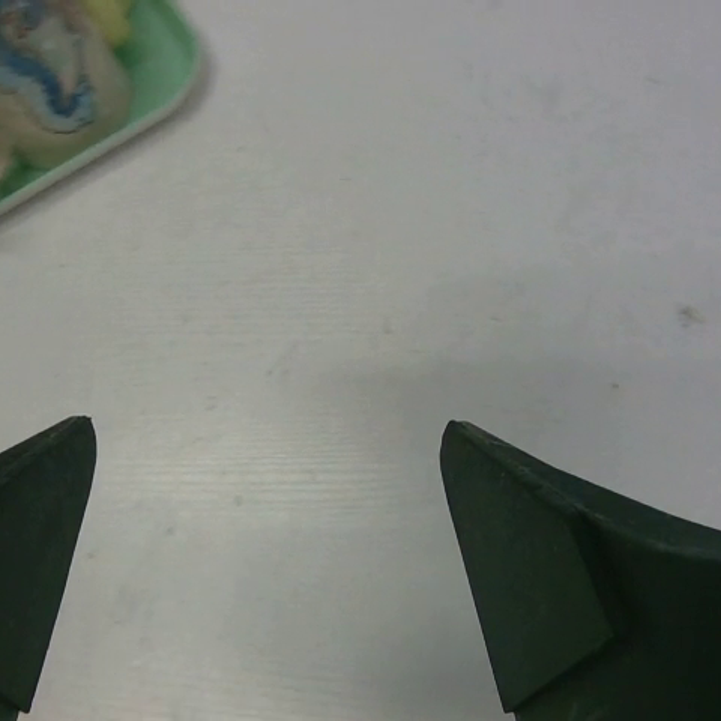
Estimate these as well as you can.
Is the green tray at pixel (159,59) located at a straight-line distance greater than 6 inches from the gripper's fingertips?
Yes.
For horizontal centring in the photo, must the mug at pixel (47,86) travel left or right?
Right.
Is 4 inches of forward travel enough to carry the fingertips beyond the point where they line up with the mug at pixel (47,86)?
No.
